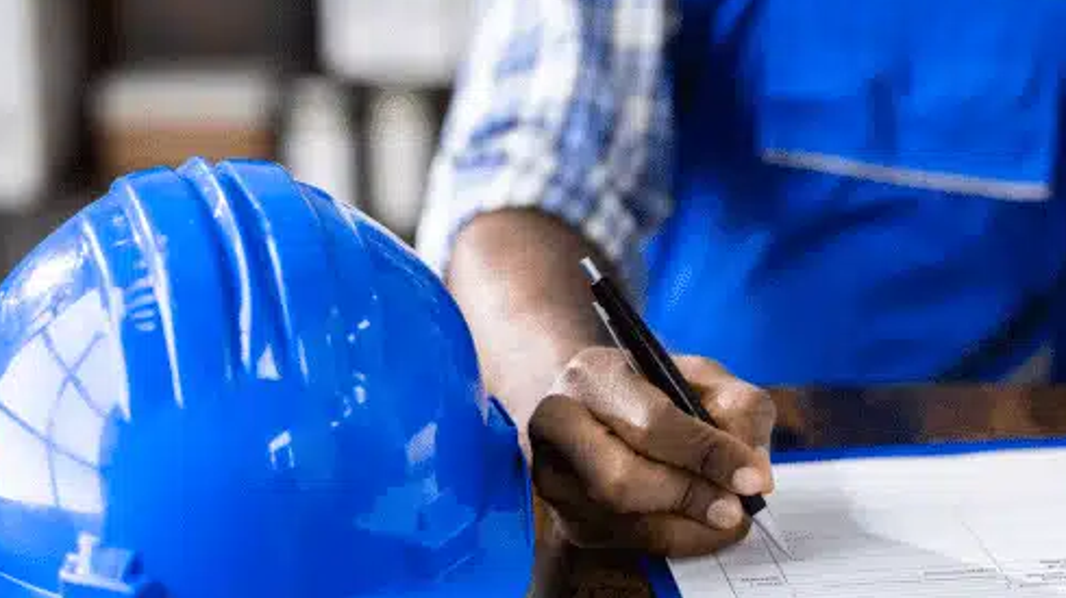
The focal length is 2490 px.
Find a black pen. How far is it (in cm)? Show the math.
Location: (655, 366)
Edge pixels: (581, 259), (790, 555)
Span in the image = sqrt((790 - 581)^2 + (555 - 259)^2) = 362 px
True span: about 13.7 cm
Distance from the camera = focal length * true span / span in the image = 2490 * 13.7 / 362 = 94.2 cm
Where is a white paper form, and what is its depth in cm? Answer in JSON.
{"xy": [962, 583], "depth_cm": 88.8}
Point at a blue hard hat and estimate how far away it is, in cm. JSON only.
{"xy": [227, 451], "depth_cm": 80.7}
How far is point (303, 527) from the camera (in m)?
0.822
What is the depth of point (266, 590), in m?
0.822
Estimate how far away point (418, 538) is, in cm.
85.2
